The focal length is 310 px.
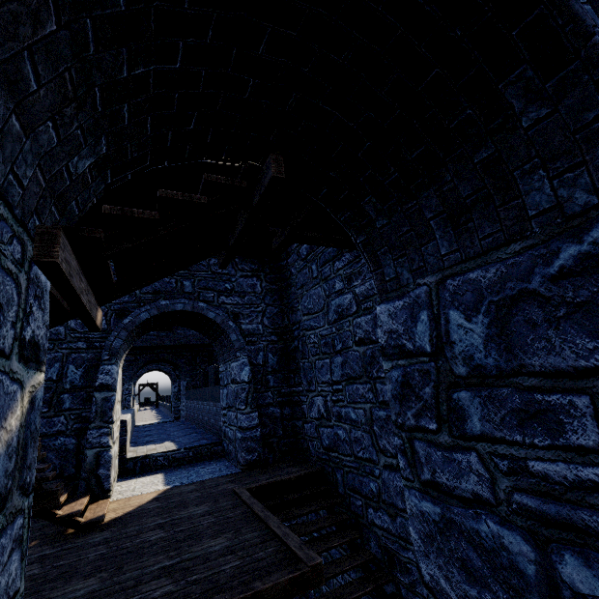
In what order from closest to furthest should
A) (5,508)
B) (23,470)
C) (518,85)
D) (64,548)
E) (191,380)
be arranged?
1. (5,508)
2. (23,470)
3. (518,85)
4. (64,548)
5. (191,380)

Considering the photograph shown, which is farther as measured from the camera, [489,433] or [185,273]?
[185,273]

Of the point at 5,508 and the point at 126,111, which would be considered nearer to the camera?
the point at 5,508

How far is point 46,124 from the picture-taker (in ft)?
4.84

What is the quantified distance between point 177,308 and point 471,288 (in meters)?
7.22

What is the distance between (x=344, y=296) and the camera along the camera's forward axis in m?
6.67

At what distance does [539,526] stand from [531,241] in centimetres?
179

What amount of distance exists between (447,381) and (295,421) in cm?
666

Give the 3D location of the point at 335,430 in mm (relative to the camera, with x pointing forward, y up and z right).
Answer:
(6839, -2905, 804)

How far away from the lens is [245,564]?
3.63 metres

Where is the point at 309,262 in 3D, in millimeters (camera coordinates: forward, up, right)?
(8112, 976, 266)

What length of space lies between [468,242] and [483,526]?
209 centimetres

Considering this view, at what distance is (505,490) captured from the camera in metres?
2.10

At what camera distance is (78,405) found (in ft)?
21.9

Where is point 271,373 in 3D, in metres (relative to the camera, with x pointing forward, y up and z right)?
(8.75, -2.10, -0.78)

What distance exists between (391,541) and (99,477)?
5.79 m

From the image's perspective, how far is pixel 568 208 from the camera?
6.00 feet

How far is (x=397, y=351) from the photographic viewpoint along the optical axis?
3.03 metres

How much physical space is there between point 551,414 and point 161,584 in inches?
166

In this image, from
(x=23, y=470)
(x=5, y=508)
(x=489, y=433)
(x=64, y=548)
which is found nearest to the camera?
(x=5, y=508)

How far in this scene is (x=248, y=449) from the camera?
7685 millimetres

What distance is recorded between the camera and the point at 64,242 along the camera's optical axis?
1616 millimetres

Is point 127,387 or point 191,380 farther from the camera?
point 191,380
